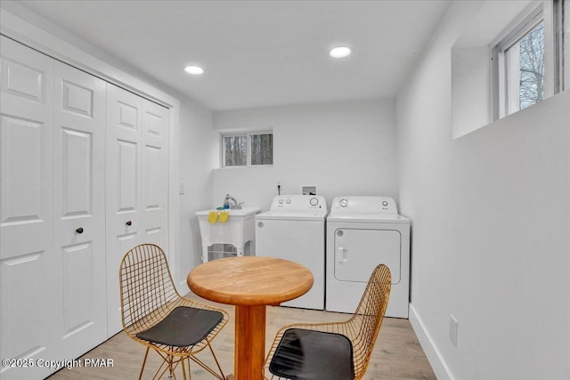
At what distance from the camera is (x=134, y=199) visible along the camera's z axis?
2.25 meters

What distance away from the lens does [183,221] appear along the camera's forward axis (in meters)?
2.86

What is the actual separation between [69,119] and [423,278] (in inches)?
105

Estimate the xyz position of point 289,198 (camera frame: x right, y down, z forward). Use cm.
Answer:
(6, 10, 317)

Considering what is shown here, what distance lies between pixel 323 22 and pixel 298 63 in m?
0.55

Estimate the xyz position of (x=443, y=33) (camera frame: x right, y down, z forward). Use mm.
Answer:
(927, -920, 1579)

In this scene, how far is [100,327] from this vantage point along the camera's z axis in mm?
1956

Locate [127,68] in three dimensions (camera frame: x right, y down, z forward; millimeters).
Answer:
(-1285, -991, 2201)

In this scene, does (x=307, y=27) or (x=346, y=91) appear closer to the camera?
(x=307, y=27)

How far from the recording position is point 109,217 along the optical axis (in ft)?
6.64

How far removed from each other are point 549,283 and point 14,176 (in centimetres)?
235

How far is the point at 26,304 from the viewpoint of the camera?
1.50 meters

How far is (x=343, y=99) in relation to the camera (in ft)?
10.1

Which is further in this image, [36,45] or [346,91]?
[346,91]

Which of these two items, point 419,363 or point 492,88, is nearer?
point 492,88

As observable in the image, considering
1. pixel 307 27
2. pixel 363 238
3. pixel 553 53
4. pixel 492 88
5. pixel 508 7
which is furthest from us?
pixel 363 238

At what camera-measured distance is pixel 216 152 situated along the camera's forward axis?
3643mm

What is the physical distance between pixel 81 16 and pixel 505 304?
2551mm

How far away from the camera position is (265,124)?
3.39 meters

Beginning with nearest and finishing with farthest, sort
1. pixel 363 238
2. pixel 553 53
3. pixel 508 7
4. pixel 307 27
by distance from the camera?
pixel 553 53
pixel 508 7
pixel 307 27
pixel 363 238

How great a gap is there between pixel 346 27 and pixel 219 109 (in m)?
2.13

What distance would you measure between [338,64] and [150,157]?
1.82m

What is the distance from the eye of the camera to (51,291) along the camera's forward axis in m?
1.63
